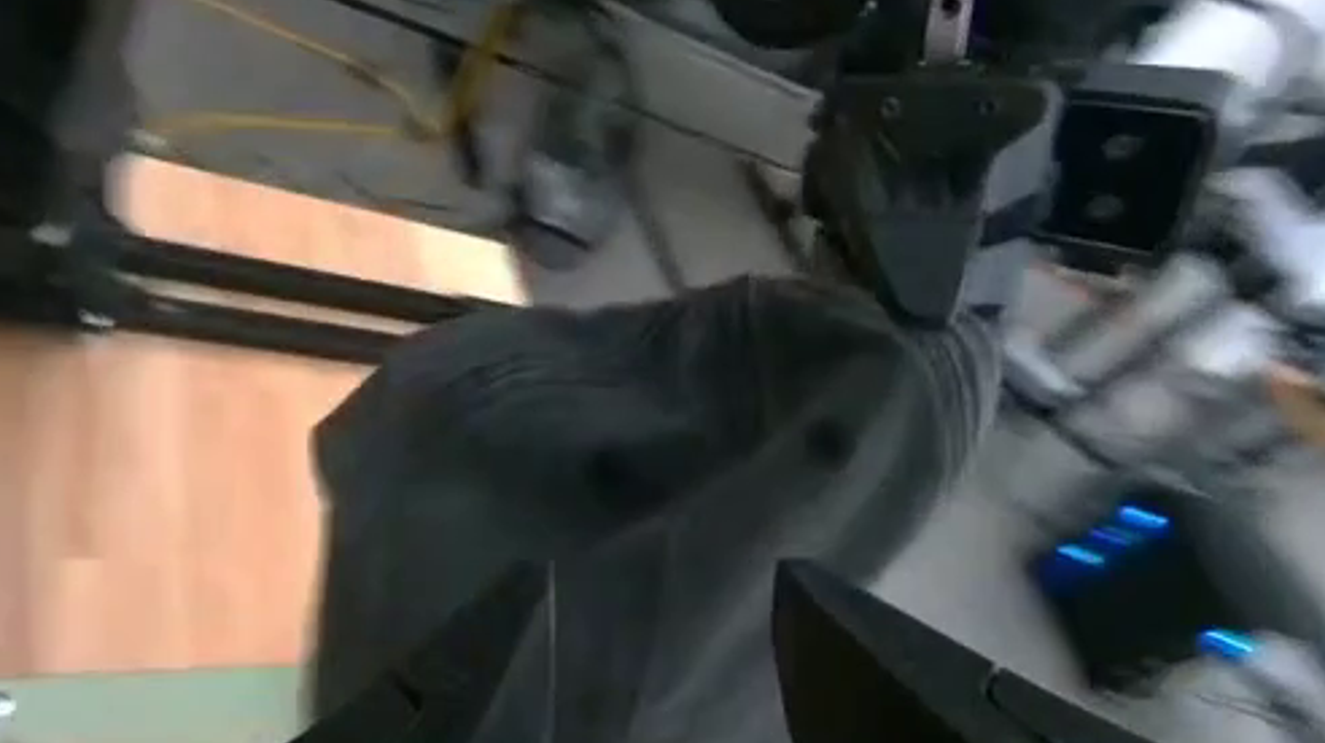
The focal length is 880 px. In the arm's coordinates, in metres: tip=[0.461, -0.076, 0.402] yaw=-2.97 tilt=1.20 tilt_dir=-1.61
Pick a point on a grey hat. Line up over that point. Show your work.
Grey hat: pixel (898, 335)
Where the gripper would land: below the image
Gap right in the image ~ 0.066 m
Gap up in the image ~ 0.091 m
Image right, in the arm's axes = (cos(yaw), sin(yaw)) = (cos(-2.97), sin(-2.97)) = (-0.985, -0.171)
Image up, in the arm's axes = (-sin(yaw), cos(yaw)) = (0.171, -0.985)
Move = gap right * image right + gap up * image up = 0.066 * (-0.985, -0.171) + 0.091 * (0.171, -0.985) = (-0.049, -0.101) m
Target = tip + move = (0.461, -0.076) + (-0.049, -0.101) = (0.412, -0.177) m
Length of the move = sqrt((-0.049)**2 + (-0.101)**2) = 0.112 m
Lined up before moving (within 0.02 m)? 0.112 >= 0.02, so no
